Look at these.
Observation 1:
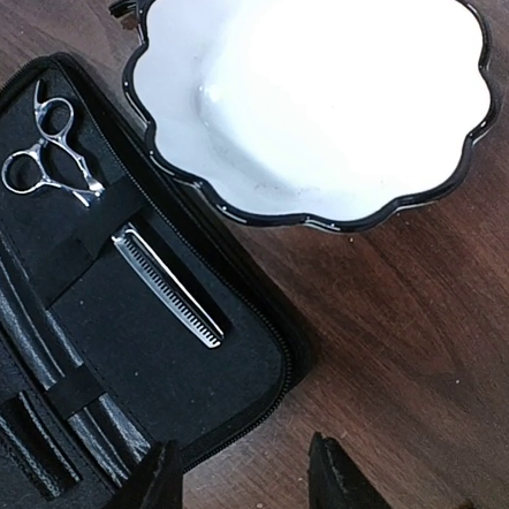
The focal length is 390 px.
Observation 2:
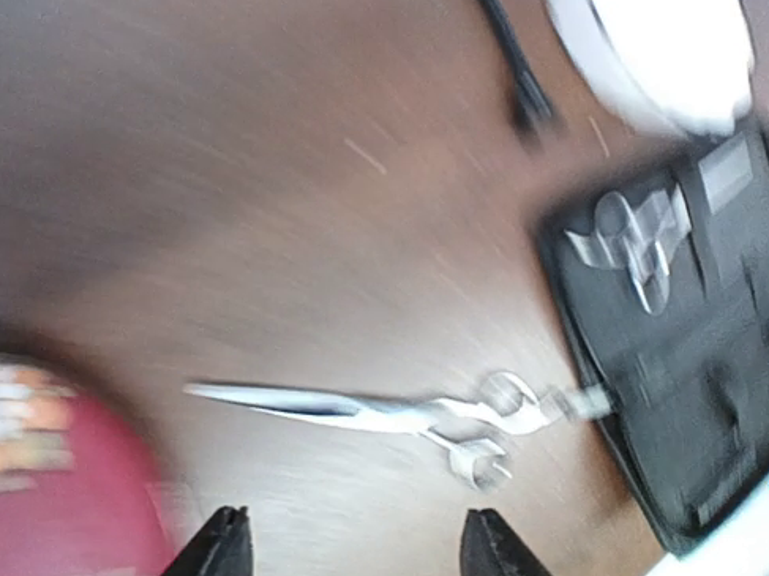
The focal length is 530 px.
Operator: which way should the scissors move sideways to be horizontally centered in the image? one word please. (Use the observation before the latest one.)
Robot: Right
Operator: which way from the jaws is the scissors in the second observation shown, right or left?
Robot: Right
